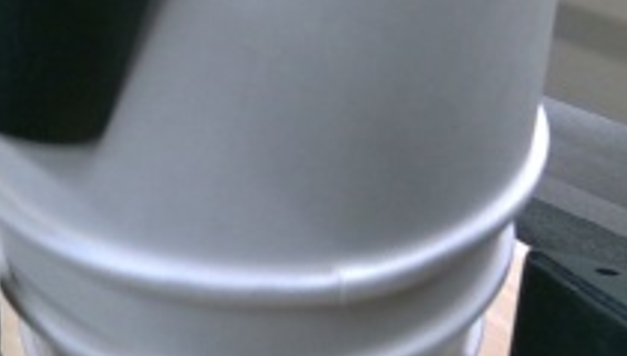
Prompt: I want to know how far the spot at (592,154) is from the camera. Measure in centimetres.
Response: I'd estimate 184.9 cm.

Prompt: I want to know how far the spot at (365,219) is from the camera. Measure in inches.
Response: I'd say 2.5 in.

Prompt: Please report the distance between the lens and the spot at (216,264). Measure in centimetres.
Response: 6.2 cm, roughly.

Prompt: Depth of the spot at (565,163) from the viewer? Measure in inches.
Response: Roughly 71.9 in from the viewpoint.

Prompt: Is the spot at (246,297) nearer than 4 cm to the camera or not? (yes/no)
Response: No

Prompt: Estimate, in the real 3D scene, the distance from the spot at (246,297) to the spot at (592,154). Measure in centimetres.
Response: Around 192.5 cm, point to point.

